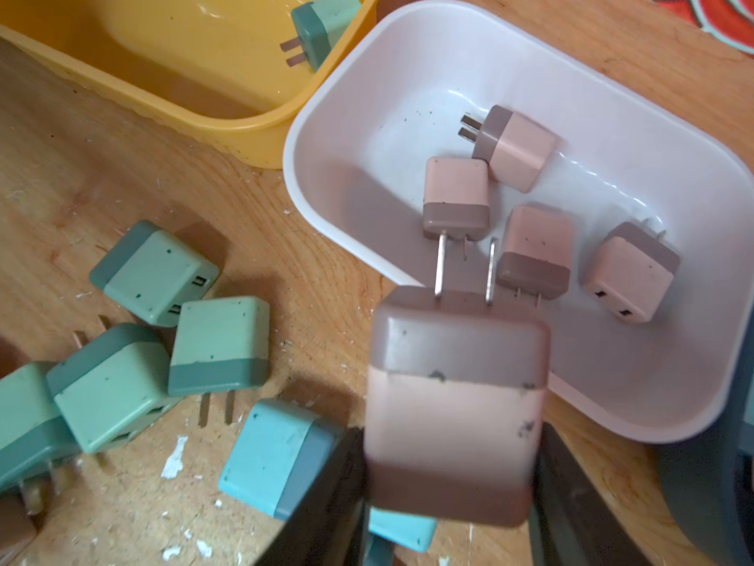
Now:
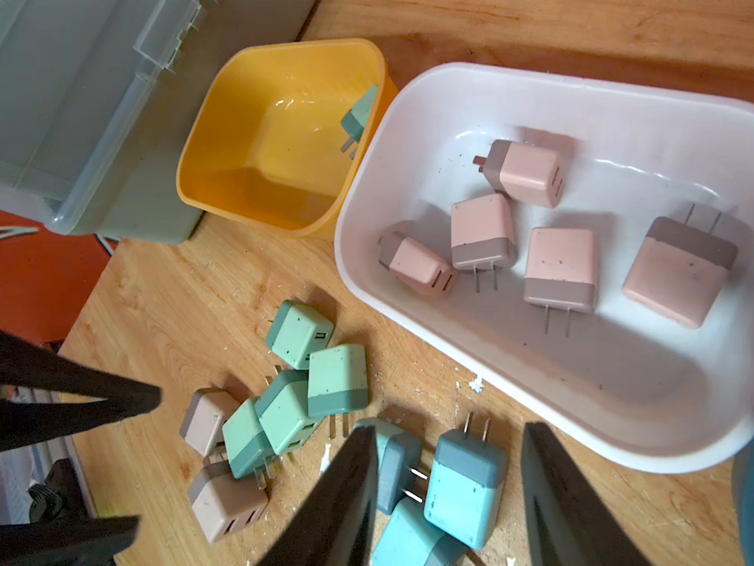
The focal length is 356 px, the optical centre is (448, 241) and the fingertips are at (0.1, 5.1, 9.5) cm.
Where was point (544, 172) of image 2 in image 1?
[542, 151]
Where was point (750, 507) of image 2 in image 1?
[728, 466]
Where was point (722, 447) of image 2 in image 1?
[700, 420]
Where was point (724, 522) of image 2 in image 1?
[640, 492]
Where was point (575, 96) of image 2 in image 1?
[586, 90]
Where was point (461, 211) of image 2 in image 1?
[440, 166]
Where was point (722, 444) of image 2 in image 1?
[699, 418]
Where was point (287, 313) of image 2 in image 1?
[146, 240]
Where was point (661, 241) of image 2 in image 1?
[629, 242]
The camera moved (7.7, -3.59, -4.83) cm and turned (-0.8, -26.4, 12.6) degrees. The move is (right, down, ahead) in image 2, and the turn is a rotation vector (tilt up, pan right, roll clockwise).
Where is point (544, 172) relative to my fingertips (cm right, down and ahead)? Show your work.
Match in image 1: (542, 151)
Lens distortion: small
Corrected for the turn = (542, 151) rotated by (0.8, 26.4, -12.6) degrees = (726, 76)
Shift in x = 726 − 544 = 182 px
Pixels from centre = 726 − 448 = 278 px
Depth = (focal length × move right − pixels from centre × move ahead) / shift = (356 × 7.7 − 278 × (-4.83)) / 182 = (2741.2 − (-1342.74)) / 182 = 4083.94 / 182 = 22.4 cm
Right of the camera ≈ 6.1 cm
Down from the camera ≈ -4.0 cm
From the fingertips = (right, down, depth) − fingertips = (6.1, -4.0, 22.4) − (0.1, 5.1, 9.5) = (6.0, -9.1, 12.9) cm
Between the fingers? no
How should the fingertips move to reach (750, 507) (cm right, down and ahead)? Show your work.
Match in image 1: (728, 466)
Lens distortion: small
Corrected for the turn = (728, 466) rotated by (0.8, 26.4, -12.6) degrees = (1303, 506)
Shift in x = 1303 − 750 = 553 px
Pixels from centre = 1303 − 448 = 855 px
Depth = (focal length × move right − pixels from centre × move ahead) / shift = (356 × 7.7 − 855 × (-4.83)) / 553 = (2741.2 − (-4129.65)) / 553 = 6870.85 / 553 = 12.4 cm
Right of the camera ≈ 10.6 cm
Down from the camera ≈ 8.7 cm
From the fingertips = (right, down, depth) − fingertips = (10.6, 8.7, 12.4) − (0.1, 5.1, 9.5) = (10.5, 3.6, 2.9) cm
Between the fingers? no
